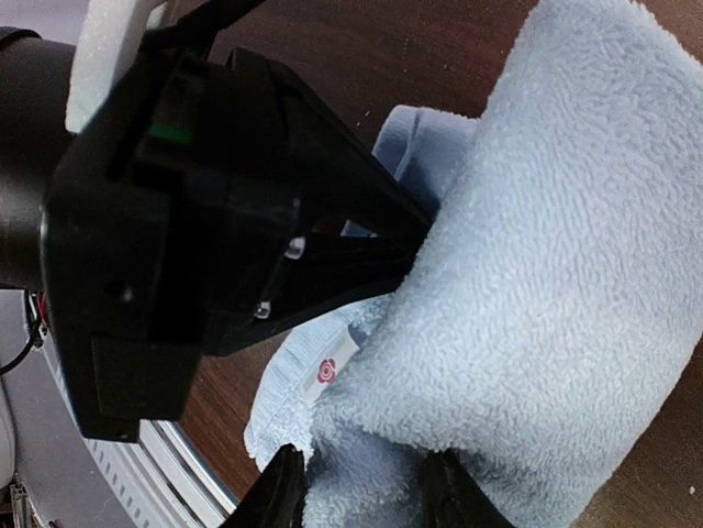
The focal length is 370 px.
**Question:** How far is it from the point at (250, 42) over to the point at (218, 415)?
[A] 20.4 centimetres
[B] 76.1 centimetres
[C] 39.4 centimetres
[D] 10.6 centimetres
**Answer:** [A]

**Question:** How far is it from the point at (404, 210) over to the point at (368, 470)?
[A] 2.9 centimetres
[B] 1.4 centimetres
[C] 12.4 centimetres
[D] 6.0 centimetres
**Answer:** [D]

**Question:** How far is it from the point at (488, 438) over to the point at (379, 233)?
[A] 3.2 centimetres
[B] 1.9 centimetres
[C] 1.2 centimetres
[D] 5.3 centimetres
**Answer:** [D]

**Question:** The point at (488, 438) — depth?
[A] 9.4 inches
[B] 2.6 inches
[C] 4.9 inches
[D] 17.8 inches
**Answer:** [B]

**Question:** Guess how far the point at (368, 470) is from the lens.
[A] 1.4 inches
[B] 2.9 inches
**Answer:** [B]

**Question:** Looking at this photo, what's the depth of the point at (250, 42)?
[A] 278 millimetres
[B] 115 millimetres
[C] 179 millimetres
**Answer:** [C]

